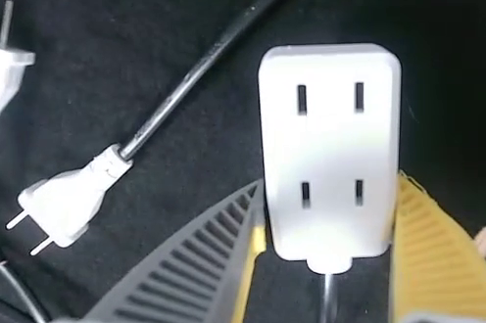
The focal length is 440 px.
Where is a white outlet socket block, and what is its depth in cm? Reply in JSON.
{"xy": [328, 96], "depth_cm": 10.1}
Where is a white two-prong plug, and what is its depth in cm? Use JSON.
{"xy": [63, 204], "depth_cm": 15.4}
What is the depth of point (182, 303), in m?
0.084
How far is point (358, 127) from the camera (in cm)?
10.3
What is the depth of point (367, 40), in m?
0.130
